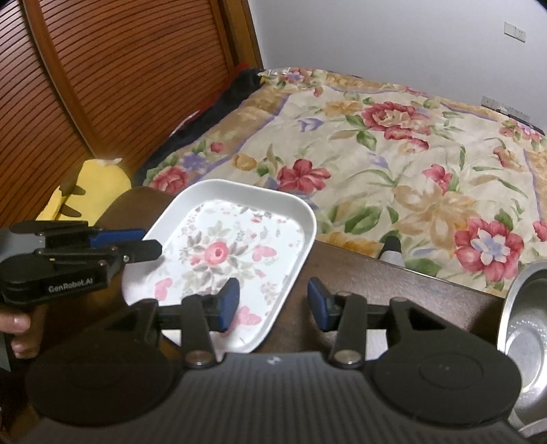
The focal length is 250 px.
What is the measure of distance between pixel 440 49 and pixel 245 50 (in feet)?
4.765

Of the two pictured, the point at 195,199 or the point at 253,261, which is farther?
the point at 195,199

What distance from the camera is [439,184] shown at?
569mm

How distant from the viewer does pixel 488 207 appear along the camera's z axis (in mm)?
490

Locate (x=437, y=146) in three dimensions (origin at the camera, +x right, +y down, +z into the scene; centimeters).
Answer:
(51.8, -25.0, 65.8)

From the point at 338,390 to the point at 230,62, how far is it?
121.7 centimetres

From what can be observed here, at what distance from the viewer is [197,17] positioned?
2.349 ft

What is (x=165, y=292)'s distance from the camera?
200mm

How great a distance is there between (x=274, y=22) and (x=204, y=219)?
6.627 feet

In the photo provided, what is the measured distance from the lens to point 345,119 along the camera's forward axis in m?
0.804

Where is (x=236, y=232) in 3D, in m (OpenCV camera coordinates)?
(-0.035, 0.007, 0.229)

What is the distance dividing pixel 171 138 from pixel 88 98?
0.341 m

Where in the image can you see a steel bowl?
(523, 327)

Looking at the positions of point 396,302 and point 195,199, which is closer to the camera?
point 396,302

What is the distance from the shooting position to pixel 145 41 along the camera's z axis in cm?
59.7

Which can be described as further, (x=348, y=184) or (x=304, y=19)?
(x=304, y=19)

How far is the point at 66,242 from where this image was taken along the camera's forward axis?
17.4 cm

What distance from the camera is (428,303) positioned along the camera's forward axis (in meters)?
0.157
